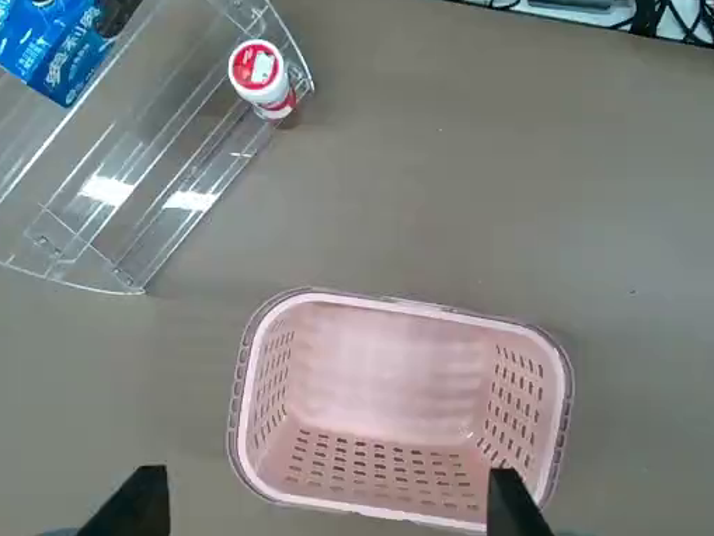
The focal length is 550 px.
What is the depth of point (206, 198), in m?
0.642
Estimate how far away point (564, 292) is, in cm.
65.6
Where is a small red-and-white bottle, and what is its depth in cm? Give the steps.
Pixel: (257, 76)
Edges: (237, 93), (288, 68)
Apparent size = sqrt((288 - 237)^2 + (93 - 68)^2) = 57 px
Actual size ≈ 5.4 cm
Depth = focal length * actual size / apparent size = 550 * 5.4 / 57 = 52.1 cm
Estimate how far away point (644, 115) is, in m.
0.642
